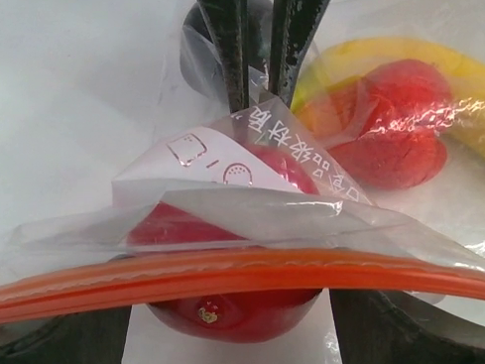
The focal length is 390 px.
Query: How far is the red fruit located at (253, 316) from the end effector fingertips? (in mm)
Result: ~43 mm
